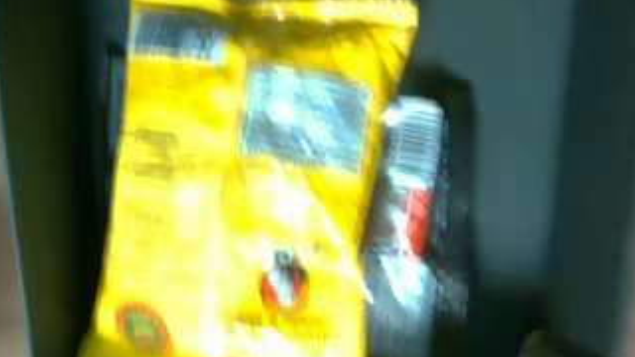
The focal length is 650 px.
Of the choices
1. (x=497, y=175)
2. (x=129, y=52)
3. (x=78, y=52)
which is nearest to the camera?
(x=129, y=52)

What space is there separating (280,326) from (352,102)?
81 millimetres

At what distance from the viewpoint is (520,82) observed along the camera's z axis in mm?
264

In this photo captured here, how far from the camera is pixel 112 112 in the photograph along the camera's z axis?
0.868 feet

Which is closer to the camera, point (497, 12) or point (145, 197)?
point (145, 197)

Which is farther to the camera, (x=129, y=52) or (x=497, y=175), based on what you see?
(x=497, y=175)

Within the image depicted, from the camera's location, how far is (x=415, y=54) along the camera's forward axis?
261 millimetres

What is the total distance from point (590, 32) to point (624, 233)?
0.08 metres

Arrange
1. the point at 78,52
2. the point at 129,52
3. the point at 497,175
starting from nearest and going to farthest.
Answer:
the point at 129,52 → the point at 78,52 → the point at 497,175

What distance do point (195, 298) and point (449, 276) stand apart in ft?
0.34

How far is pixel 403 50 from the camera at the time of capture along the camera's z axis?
224 mm

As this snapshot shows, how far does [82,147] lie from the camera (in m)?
0.26

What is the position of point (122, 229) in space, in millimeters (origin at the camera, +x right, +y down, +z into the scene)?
(-73, 19, 232)

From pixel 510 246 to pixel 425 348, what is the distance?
0.179 ft

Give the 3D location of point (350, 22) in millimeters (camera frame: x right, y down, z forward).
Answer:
(10, -53, 221)

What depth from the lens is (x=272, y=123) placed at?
0.717 ft

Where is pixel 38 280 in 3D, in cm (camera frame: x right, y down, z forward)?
(-10.1, 3.8, 22.3)

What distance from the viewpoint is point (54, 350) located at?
23.5 centimetres

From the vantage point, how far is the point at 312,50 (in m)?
0.22

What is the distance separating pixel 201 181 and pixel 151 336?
0.208 ft

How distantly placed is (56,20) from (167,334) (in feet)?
0.42

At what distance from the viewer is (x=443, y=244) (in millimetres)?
270

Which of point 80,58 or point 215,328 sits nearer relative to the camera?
point 215,328
